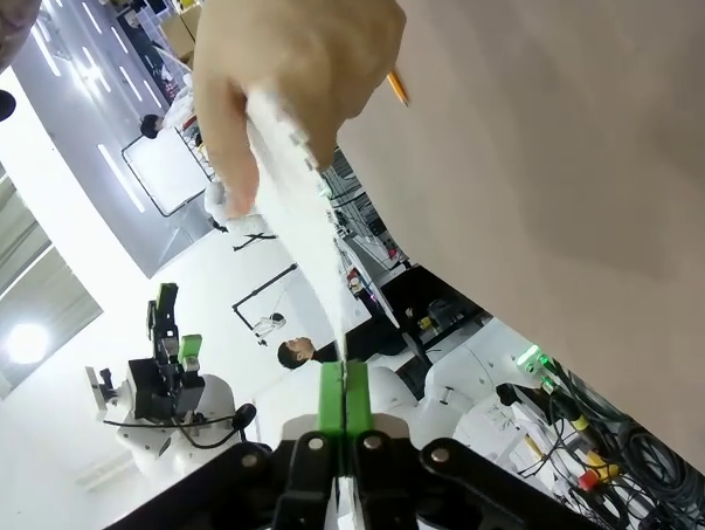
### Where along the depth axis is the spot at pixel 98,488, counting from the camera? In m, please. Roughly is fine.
3.72 m.

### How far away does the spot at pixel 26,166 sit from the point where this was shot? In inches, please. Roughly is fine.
The depth is 131 in.

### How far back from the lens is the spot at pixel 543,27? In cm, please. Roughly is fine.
17 cm or so.

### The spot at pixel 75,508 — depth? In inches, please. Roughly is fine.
The camera is 134 in from the spot at pixel 75,508.

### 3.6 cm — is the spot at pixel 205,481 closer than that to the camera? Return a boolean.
False

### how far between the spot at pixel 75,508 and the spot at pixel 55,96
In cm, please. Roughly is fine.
Roughly 453 cm in a straight line.

